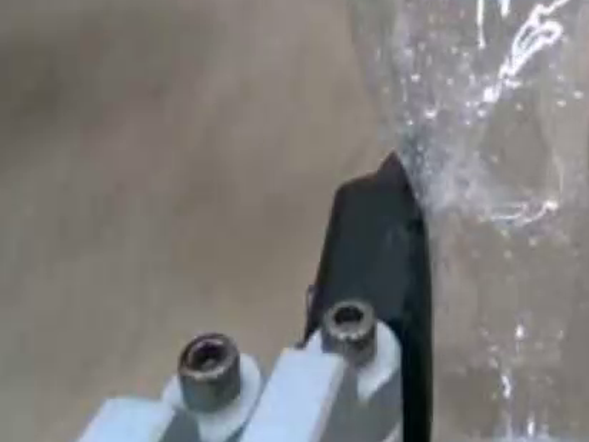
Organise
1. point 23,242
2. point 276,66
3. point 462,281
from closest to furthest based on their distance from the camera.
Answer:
point 462,281 < point 23,242 < point 276,66

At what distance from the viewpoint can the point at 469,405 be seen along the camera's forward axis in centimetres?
10.4

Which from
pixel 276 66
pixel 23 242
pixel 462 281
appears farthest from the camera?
pixel 276 66

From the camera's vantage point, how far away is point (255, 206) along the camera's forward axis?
404mm

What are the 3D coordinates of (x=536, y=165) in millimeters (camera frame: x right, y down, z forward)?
(36, -6, 99)

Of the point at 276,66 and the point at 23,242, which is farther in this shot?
the point at 276,66

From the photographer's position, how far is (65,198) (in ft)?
1.345

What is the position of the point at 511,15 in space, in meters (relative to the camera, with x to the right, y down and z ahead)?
(0.033, -0.023, 0.101)

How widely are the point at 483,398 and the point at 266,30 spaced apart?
42.7 centimetres

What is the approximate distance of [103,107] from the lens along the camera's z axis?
1.504 feet

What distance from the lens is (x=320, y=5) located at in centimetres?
53.1

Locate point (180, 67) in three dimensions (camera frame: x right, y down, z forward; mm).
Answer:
(-72, -76, 484)

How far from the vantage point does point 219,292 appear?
0.368 meters

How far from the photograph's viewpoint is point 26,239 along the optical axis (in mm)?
391

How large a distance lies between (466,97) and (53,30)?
450 mm

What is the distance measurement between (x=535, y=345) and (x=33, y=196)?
356mm

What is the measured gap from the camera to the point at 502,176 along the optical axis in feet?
0.330

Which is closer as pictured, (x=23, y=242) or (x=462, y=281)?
(x=462, y=281)

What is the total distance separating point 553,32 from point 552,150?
1.4cm

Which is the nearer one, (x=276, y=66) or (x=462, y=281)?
(x=462, y=281)

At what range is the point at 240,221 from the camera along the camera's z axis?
398 millimetres

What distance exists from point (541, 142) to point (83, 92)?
40.5 cm

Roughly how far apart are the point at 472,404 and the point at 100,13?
46.4 cm
